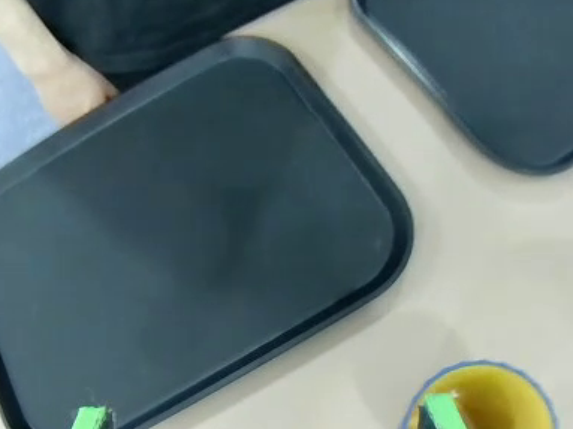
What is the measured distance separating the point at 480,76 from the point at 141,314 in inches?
13.37

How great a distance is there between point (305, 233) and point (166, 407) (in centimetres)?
16.0

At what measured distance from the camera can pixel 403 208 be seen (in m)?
0.383

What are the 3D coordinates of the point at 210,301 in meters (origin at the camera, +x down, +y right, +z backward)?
(0.062, -0.055, -0.382)

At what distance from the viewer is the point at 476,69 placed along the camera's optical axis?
1.450 feet

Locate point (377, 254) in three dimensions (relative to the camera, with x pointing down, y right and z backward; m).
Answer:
(0.028, 0.065, -0.384)

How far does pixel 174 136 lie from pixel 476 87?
0.844ft

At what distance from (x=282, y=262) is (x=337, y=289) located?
1.76 inches

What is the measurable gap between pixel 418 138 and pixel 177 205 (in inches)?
7.76

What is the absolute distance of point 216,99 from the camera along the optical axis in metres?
0.453

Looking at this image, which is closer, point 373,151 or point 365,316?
point 365,316

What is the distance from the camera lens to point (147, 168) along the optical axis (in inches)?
17.06

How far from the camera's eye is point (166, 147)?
1.440ft

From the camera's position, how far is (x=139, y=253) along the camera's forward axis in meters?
0.403

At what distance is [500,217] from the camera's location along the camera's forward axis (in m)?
0.389

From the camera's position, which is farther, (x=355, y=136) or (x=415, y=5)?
(x=415, y=5)

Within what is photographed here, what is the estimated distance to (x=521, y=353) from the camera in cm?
34.8

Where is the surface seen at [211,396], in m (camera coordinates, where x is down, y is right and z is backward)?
(0.126, -0.052, -0.358)

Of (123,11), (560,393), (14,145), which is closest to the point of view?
(560,393)

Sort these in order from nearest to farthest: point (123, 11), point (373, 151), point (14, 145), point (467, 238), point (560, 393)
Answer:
point (560, 393) → point (467, 238) → point (373, 151) → point (123, 11) → point (14, 145)

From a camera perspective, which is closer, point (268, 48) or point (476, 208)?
point (476, 208)

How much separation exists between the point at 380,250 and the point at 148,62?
30.2 centimetres

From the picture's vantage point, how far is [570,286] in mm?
362
